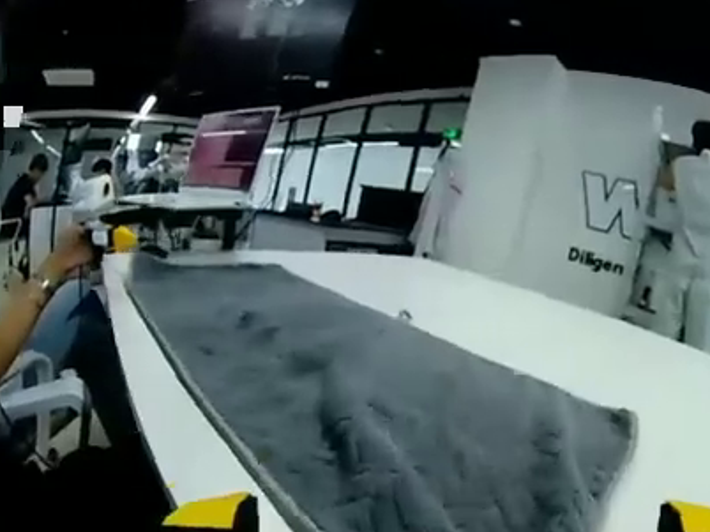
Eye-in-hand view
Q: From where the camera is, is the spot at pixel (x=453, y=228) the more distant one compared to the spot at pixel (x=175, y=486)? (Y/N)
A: Y
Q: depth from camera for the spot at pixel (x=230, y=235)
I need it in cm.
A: 105 centimetres
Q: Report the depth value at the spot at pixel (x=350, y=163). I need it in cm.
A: 516 centimetres
